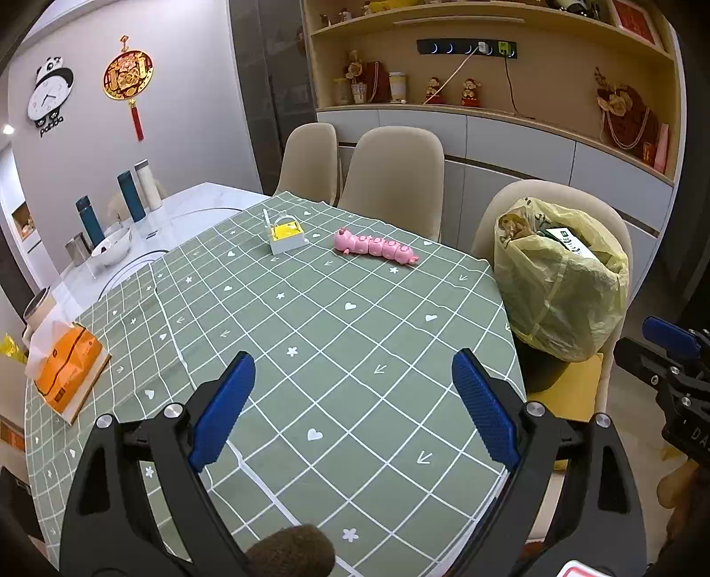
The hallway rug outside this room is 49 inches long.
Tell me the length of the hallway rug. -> The hallway rug is 49 inches long.
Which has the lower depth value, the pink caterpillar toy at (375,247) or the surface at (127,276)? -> The pink caterpillar toy at (375,247).
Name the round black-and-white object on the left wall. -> A panda-shaped wall clock.
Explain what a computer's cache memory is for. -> Cache memory keeps frequently used data close to the processor so it can be reached more quickly.
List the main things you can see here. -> There is a table with a green checked cloth, a segmented pink toy, an orange packet of tissues, some bottles, a white bowl, beige chairs, a bin with a yellowish bag, a wall clock and shelves of ornaments.
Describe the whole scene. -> A dining table covered with a green checked cloth stands in a room with beige chairs and a curved cabinet behind it. A few items, including a pink toy and an orange packet, are on the table, and a full bin with a yellowish bag stands to the right. Dark gripper fingers with blue pads reach in from the bottom of the view.
